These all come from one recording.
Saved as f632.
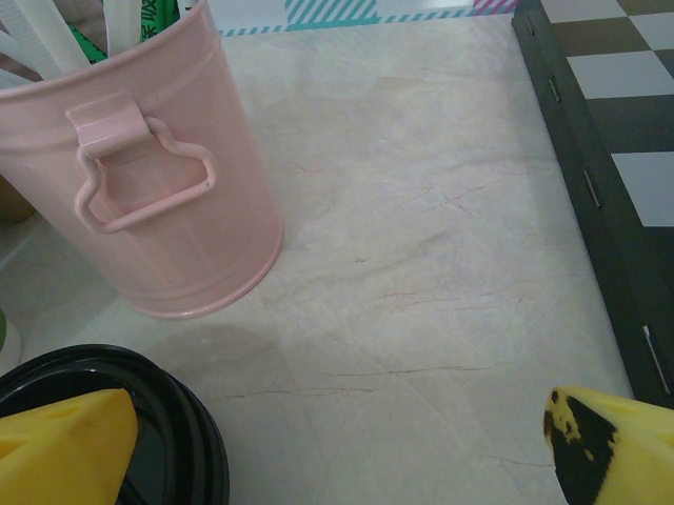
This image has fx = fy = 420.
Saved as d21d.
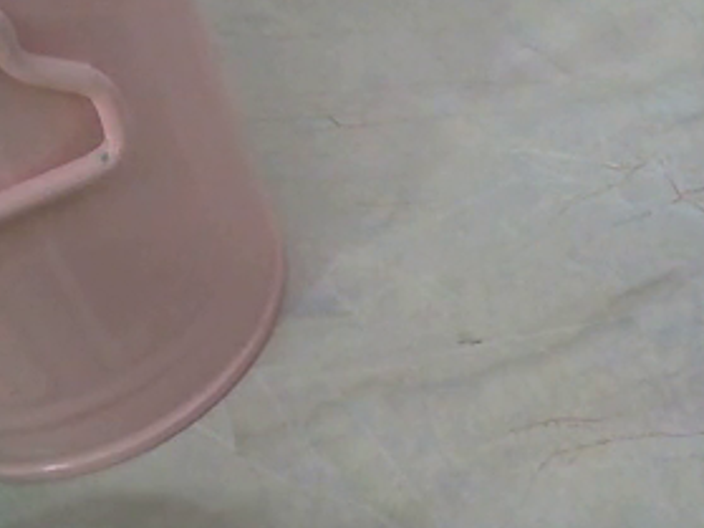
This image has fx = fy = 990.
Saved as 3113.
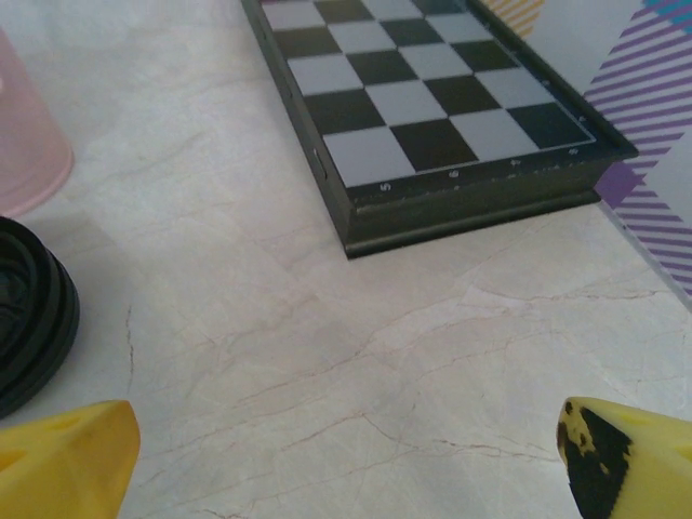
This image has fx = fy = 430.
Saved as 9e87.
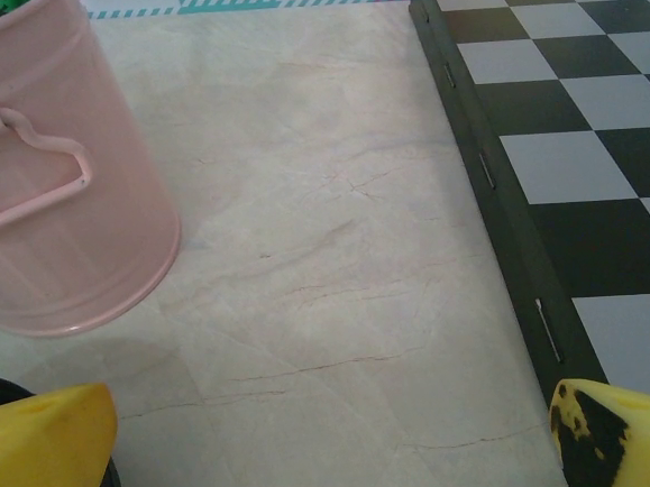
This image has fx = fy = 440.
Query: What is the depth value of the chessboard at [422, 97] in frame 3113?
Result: 26.6cm
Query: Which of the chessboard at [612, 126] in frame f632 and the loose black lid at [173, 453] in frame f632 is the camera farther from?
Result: the chessboard
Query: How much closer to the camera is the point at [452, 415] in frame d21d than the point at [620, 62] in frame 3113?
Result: 13.2cm
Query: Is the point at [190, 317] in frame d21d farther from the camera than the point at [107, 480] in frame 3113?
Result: yes
